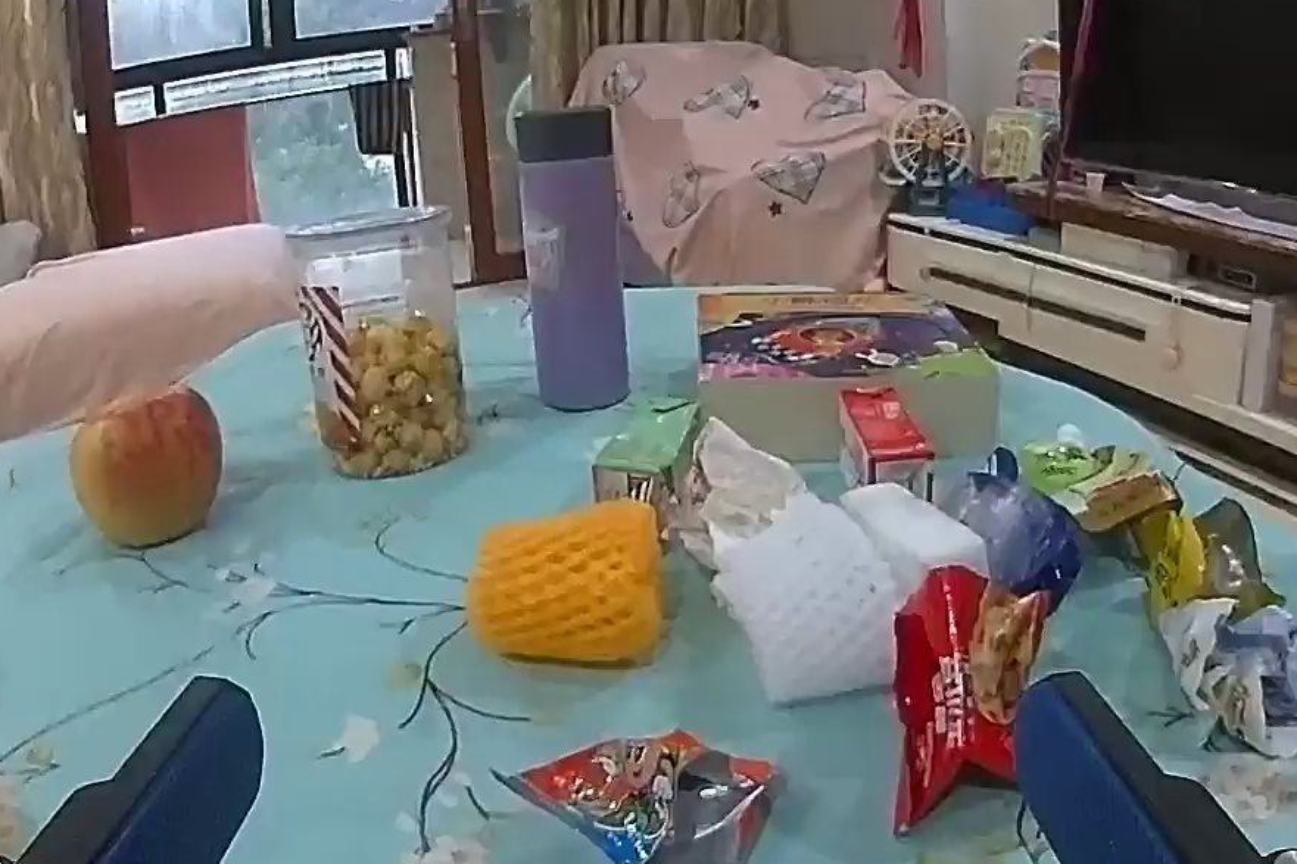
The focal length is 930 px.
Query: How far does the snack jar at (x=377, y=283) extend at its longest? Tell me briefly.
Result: I'd guess 0.160 metres.
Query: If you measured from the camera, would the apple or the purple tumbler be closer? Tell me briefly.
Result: The apple is closer.
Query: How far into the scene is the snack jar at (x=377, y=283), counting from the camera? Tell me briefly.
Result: 0.529 metres, roughly.
